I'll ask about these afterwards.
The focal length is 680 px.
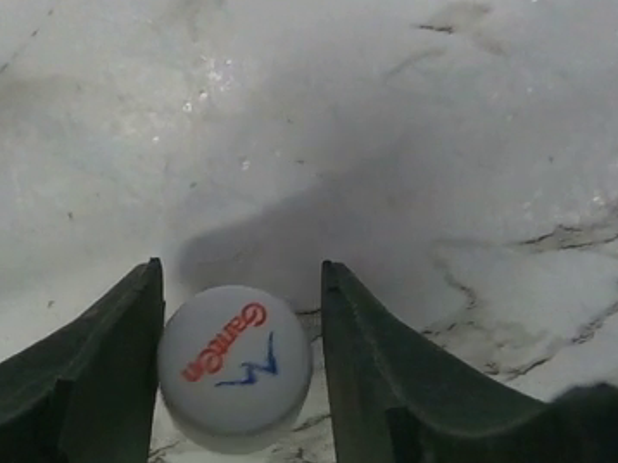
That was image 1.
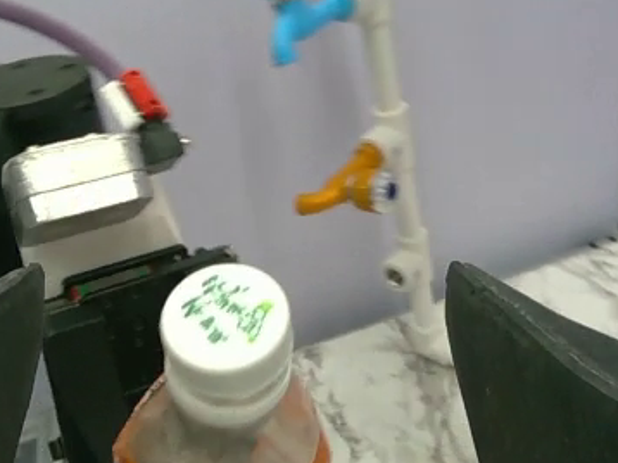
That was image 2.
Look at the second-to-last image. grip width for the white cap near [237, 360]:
0.030 m
